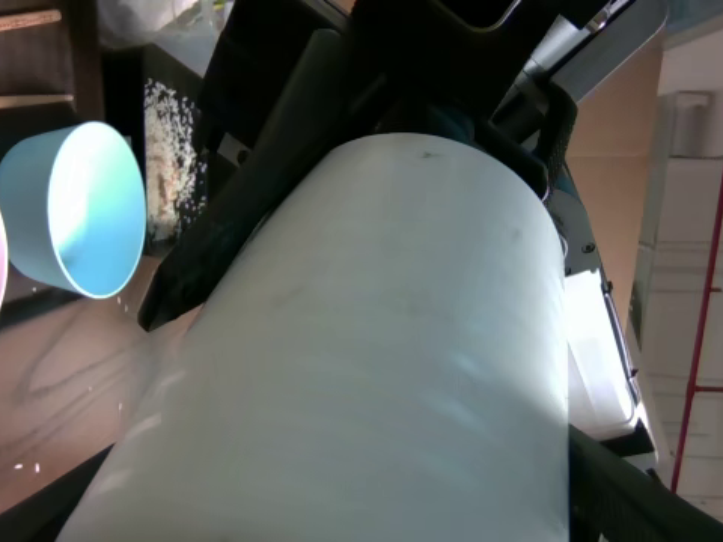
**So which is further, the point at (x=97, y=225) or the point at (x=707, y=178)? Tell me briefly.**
That's the point at (x=707, y=178).

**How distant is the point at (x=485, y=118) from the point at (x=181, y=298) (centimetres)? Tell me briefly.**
About 9.6 centimetres apart.

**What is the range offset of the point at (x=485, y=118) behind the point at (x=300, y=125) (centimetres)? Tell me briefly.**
3.7 centimetres more distance.

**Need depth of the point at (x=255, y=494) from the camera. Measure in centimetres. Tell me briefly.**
Looks like 4.3 centimetres.

